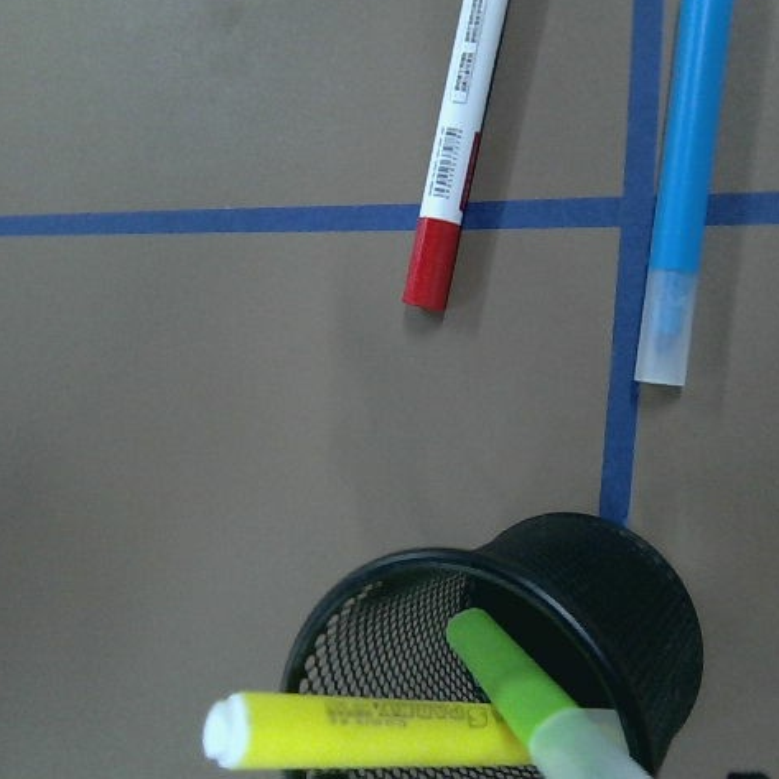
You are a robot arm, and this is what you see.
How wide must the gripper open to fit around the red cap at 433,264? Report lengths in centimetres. 1.5 centimetres
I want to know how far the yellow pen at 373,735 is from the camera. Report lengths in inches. Looks like 6.3 inches.
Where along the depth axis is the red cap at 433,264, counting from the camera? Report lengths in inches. 10.5 inches from the camera.
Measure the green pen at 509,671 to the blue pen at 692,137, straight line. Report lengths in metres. Somewhere around 0.162 metres.
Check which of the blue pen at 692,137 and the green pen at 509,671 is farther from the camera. It's the blue pen.
